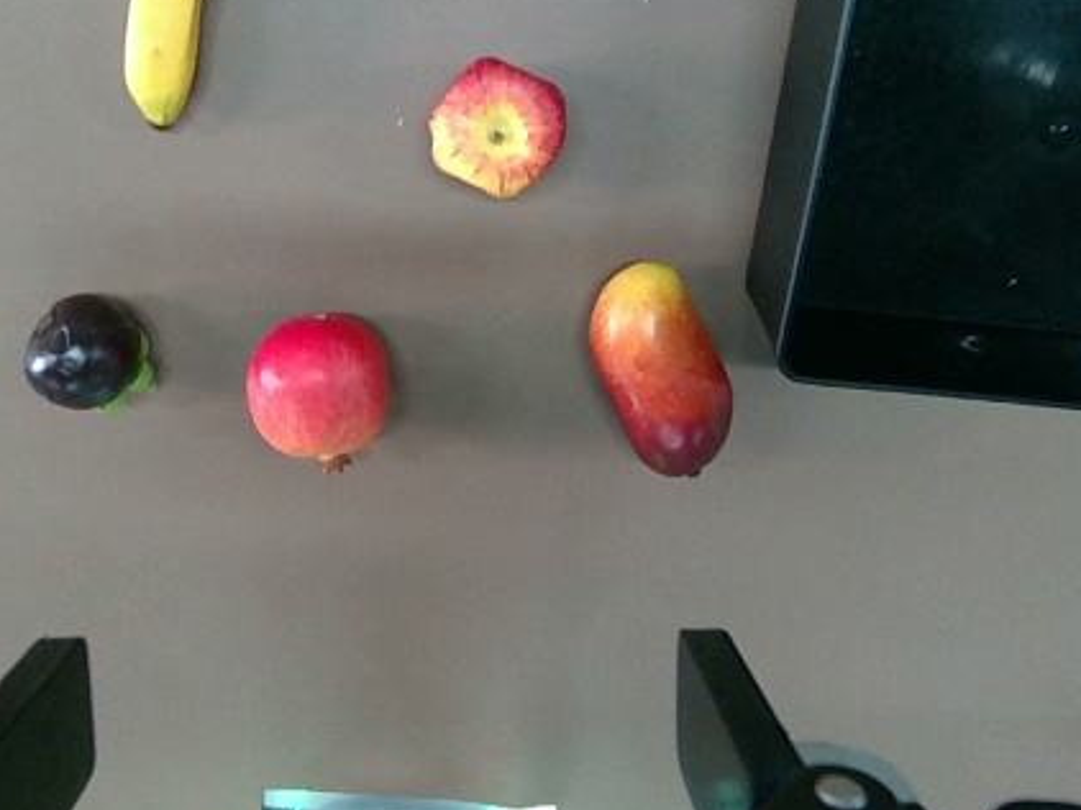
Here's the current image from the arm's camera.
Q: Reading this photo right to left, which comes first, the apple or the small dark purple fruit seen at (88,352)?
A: The apple.
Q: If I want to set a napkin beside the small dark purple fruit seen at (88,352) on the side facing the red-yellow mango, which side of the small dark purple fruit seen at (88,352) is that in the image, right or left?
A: Right.
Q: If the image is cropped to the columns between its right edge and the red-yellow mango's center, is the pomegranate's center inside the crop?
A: No.
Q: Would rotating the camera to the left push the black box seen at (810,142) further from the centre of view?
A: Yes.
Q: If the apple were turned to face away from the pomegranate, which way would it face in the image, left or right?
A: Right.
